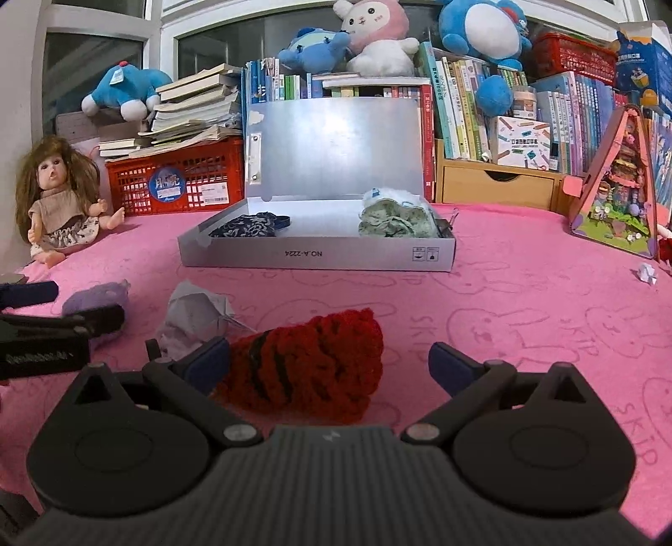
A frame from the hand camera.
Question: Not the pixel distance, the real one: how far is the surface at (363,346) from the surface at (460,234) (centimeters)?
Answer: around 34.3 centimetres

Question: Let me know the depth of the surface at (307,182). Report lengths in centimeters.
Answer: around 53.1 centimetres

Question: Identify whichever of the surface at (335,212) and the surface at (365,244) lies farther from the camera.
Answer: the surface at (335,212)

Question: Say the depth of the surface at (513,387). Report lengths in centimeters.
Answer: around 7.5 centimetres

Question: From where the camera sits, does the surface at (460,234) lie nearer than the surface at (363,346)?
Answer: no

